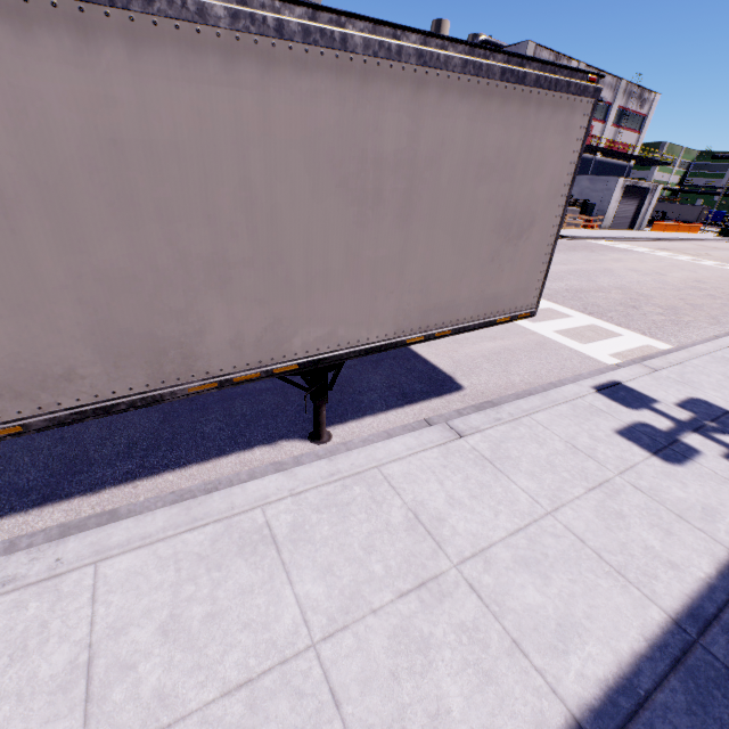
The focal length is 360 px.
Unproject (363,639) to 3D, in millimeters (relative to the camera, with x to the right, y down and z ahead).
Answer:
(-4, 1872, 2480)

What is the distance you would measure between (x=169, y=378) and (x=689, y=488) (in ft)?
18.4

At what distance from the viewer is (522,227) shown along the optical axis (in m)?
4.48

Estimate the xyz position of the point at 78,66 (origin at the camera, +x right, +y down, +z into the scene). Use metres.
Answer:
(-1.65, -1.72, 2.10)

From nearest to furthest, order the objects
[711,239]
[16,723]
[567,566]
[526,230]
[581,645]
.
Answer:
[16,723]
[581,645]
[567,566]
[526,230]
[711,239]

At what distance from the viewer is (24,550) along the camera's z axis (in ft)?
9.09

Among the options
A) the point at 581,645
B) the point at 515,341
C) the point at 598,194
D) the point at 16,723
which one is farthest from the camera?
the point at 598,194

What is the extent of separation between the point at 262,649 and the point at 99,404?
2213 millimetres

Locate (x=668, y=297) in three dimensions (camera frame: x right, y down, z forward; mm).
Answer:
(11529, -2531, 13844)

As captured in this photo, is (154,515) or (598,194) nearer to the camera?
(154,515)

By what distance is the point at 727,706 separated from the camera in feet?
7.67

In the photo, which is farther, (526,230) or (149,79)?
(526,230)

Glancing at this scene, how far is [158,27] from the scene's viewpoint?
7.20ft

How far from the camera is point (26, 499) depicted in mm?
3498

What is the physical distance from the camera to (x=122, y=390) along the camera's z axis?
9.88ft

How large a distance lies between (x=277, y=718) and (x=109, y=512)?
93.0 inches

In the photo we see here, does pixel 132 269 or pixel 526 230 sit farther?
pixel 526 230

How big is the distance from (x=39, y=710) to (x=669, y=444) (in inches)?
258

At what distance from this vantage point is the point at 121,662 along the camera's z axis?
2.24 meters

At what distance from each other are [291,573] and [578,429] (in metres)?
4.13

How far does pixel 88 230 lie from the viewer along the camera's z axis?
96.4 inches

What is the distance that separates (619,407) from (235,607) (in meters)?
5.80

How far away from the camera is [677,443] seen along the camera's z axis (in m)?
4.89
